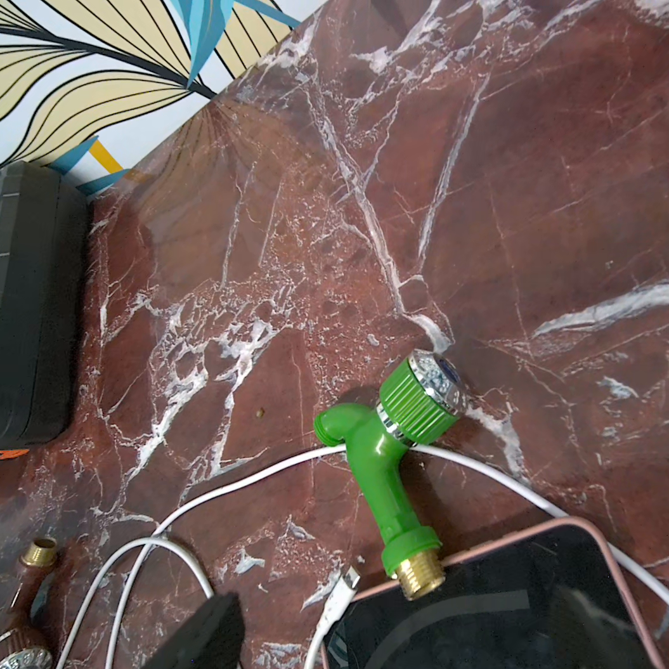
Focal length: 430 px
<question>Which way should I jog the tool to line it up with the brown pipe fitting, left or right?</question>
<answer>left</answer>
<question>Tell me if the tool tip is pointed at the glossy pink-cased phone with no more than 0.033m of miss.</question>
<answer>nope</answer>
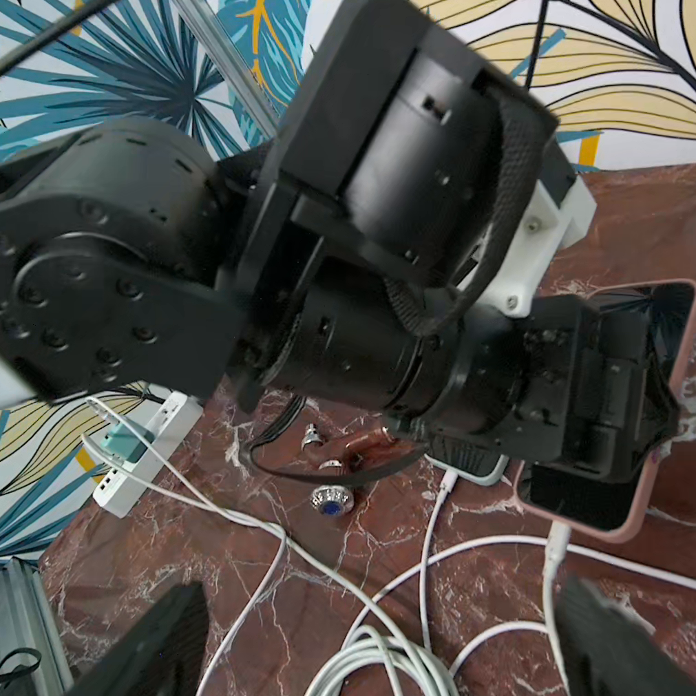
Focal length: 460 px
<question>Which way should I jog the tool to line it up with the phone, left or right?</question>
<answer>right</answer>
